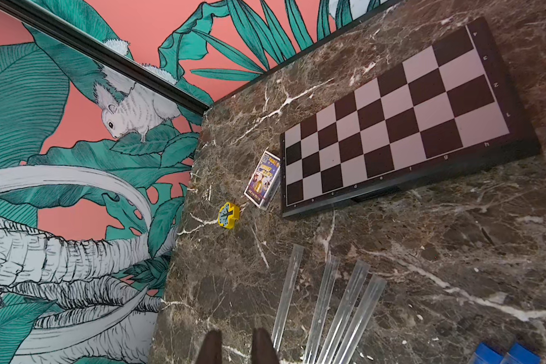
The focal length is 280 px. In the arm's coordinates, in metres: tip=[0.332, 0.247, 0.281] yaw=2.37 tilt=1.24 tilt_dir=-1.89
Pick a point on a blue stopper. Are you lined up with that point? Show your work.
Blue stopper: pixel (524, 362)
Where the gripper would land if lowered straight down: (480, 353)
Error right in the image ≈ 0.025 m
Error up in the image ≈ -0.006 m
Image right, in the arm's axes = (cos(yaw), sin(yaw)) = (cos(2.37), sin(2.37)) = (-0.717, 0.697)
Image up, in the arm's axes = (-sin(yaw), cos(yaw)) = (-0.697, -0.717)
Move = error right * image right + error up * image up = 0.025 * (-0.717, 0.697) + (-0.006) * (-0.697, -0.717) = (-0.014, 0.022) m
Target = tip + move = (0.332, 0.247) + (-0.014, 0.022) = (0.318, 0.269) m
Distance to move = sqrt((-0.014)^2 + 0.022^2) = 0.026 m
Lined up (within 0.02 m)? 0.026 >= 0.02, so no
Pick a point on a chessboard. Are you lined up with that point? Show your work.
Chessboard: pixel (433, 122)
Where the gripper would land if lowered straight down: (480, 353)
Error right in the image ≈ 0.038 m (as if seen from straight overhead; perspective puts the point's pixel left of the landing spot)
Error up in the image ≈ 0.196 m
Image right, in the arm's axes = (cos(yaw), sin(yaw)) = (cos(2.37), sin(2.37)) = (-0.717, 0.697)
Image up, in the arm's axes = (-sin(yaw), cos(yaw)) = (-0.697, -0.717)
Move = error right * image right + error up * image up = 0.038 * (-0.717, 0.697) + 0.196 * (-0.697, -0.717) = (-0.164, -0.114) m
Target = tip + move = (0.332, 0.247) + (-0.164, -0.114) = (0.168, 0.133) m
Distance to move = sqrt((-0.164)^2 + (-0.114)^2) = 0.200 m
Lined up (within 0.02 m)? 0.200 >= 0.02, so no
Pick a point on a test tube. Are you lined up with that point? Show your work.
Test tube: pixel (331, 267)
Where the gripper would land if lowered straight down: (480, 353)
Error right in the image ≈ -0.128 m
Error up in the image ≈ 0.092 m
Image right, in the arm's axes = (cos(yaw), sin(yaw)) = (cos(2.37), sin(2.37)) = (-0.717, 0.697)
Image up, in the arm's axes = (-sin(yaw), cos(yaw)) = (-0.697, -0.717)
Move = error right * image right + error up * image up = -0.128 * (-0.717, 0.697) + 0.092 * (-0.697, -0.717) = (0.028, -0.155) m
Target = tip + move = (0.332, 0.247) + (0.028, -0.155) = (0.360, 0.092) m
Distance to move = sqrt(0.028^2 + (-0.155)^2) = 0.158 m
Lined up (within 0.02 m)? 0.158 >= 0.02, so no
